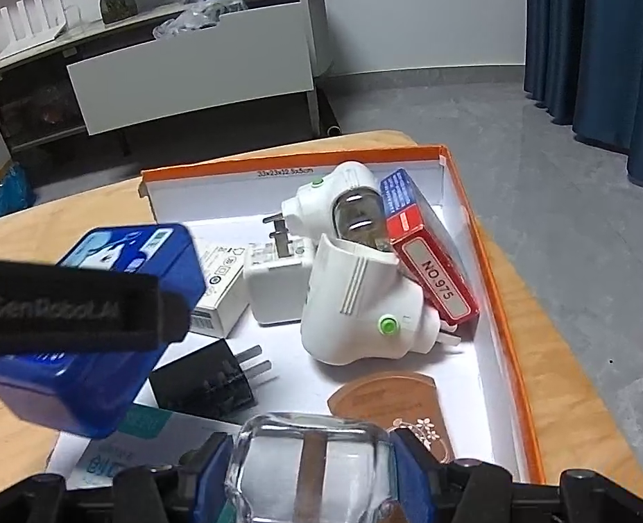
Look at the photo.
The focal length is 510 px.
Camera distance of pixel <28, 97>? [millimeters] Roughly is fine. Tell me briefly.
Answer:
Roughly 1301 millimeters.
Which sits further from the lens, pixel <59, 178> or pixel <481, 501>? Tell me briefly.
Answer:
That would be pixel <59, 178>.
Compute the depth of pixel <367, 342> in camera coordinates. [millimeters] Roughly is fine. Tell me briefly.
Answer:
It's 235 millimeters away.
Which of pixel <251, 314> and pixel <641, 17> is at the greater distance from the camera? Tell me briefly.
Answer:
The more distant is pixel <641, 17>.
